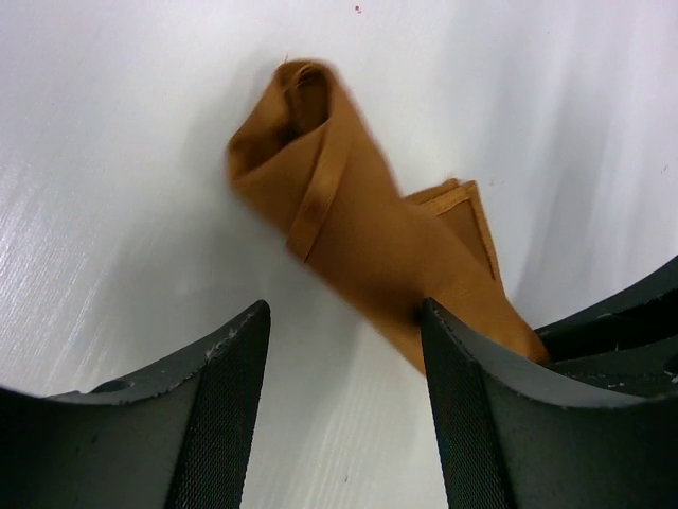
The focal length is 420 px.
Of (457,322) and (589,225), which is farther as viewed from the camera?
(589,225)

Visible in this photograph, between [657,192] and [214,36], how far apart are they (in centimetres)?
33.8

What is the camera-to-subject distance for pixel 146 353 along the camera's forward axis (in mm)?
133

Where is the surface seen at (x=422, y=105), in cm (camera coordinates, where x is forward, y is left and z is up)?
(19.4, -3.6, 7.1)

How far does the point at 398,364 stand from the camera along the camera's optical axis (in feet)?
0.612

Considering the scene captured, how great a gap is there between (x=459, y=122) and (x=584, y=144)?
0.114 m

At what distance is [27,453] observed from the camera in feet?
0.137

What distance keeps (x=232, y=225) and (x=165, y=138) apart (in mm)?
36

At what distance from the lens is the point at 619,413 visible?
4.3cm

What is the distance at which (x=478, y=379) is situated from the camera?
8.7 cm

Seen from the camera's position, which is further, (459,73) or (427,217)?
(459,73)

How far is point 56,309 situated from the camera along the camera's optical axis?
0.121 metres

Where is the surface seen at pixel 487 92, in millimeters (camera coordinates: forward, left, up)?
(217, -75, 86)

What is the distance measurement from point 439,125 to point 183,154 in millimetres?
119

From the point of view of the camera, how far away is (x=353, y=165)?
0.142m

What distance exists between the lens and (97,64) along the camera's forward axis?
0.414ft

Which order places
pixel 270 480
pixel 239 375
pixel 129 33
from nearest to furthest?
1. pixel 239 375
2. pixel 129 33
3. pixel 270 480
